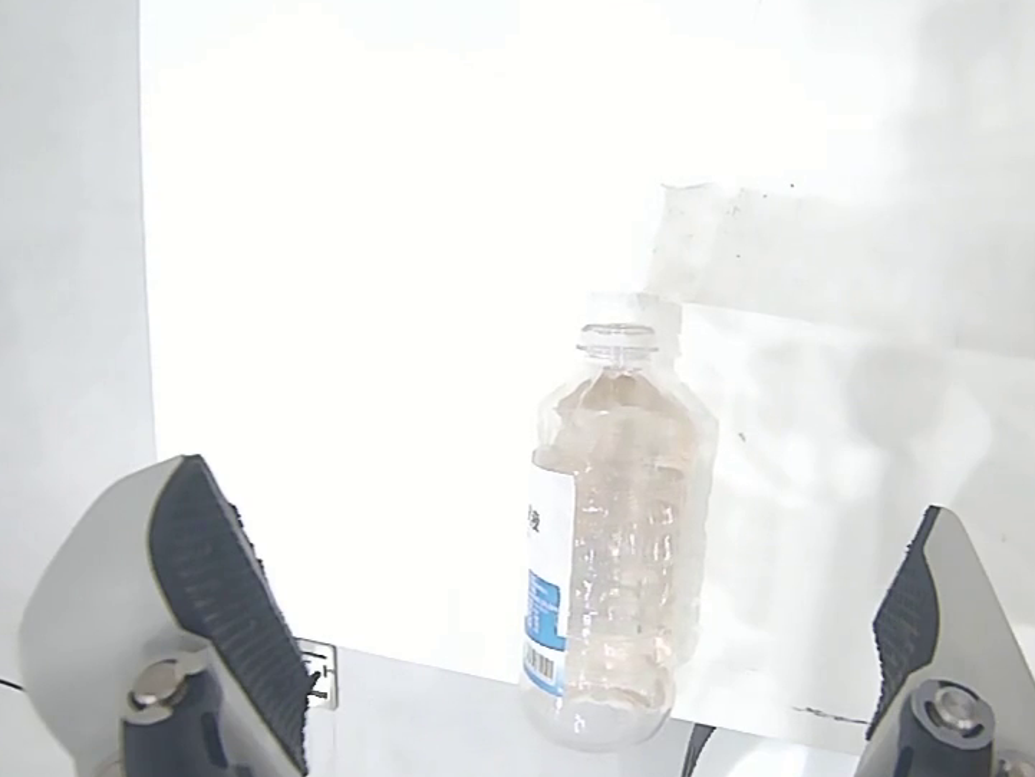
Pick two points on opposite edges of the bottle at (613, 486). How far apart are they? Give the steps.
Real size ≈ 18.1 cm
Opposite edges: (604, 749), (621, 297)
Apparent size = √((621 - 604)² + (749 - 297)²) = 452 px
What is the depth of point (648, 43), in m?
0.264
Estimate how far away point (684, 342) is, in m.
0.288
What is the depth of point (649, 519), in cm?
23.8
